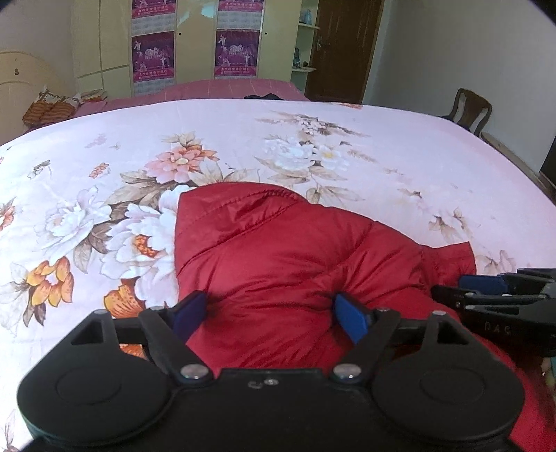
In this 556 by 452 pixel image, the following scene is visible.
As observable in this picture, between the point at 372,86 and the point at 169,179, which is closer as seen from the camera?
the point at 169,179

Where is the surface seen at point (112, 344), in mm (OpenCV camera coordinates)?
(-52, 35, 66)

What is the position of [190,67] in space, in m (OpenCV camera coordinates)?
(-0.726, -1.464, 1.824)

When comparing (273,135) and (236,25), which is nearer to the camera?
(273,135)

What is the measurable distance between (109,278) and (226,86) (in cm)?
169.3

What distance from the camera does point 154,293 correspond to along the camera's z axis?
0.554 feet

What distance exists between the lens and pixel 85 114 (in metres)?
1.195

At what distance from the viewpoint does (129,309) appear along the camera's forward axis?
15.7 centimetres

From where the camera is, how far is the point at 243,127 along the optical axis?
395 mm

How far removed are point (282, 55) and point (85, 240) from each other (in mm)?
2447

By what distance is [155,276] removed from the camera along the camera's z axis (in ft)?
0.589

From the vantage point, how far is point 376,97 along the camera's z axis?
9.098 ft

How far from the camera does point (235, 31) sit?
1.692m

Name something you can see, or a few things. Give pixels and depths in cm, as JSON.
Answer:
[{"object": "wooden chair", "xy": [469, 107], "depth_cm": 152.3}, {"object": "pink floral bedsheet", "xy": [400, 163], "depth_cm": 37.2}, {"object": "red puffer jacket", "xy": [278, 243], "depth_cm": 14.7}, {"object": "red cover", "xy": [226, 88], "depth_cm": 144.3}, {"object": "brown door", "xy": [344, 44], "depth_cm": 232.4}]

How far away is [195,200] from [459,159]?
574mm

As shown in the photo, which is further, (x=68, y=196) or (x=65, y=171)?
(x=65, y=171)

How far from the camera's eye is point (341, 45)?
7.629 ft

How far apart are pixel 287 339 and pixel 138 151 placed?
1.068 feet
